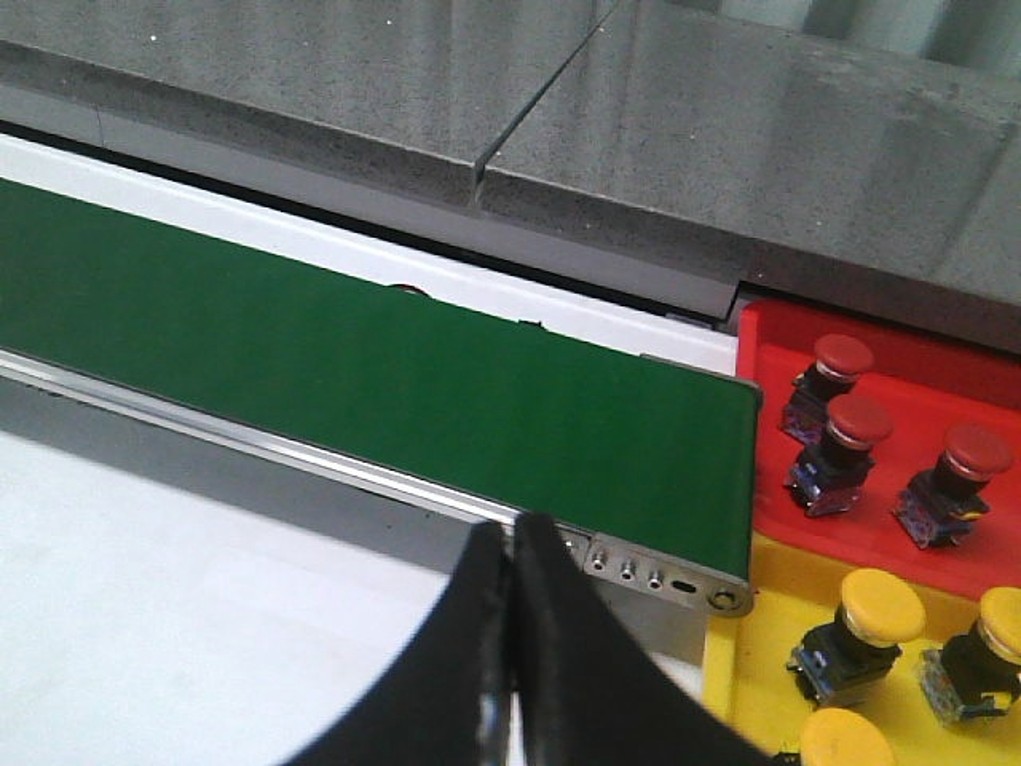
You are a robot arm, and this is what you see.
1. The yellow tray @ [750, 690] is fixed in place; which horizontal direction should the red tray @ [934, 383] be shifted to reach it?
Left.
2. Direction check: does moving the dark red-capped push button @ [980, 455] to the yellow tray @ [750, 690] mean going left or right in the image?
Left.
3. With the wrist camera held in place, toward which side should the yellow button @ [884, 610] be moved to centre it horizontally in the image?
Left.
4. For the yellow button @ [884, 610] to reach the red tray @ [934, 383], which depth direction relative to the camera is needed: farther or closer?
Farther.
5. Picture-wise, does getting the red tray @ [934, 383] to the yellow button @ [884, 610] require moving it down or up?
Down.
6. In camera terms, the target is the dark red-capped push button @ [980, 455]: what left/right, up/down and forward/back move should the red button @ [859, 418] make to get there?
63mm to the right / 20mm down / 12mm back.
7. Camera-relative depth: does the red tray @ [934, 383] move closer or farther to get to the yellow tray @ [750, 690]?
Closer.
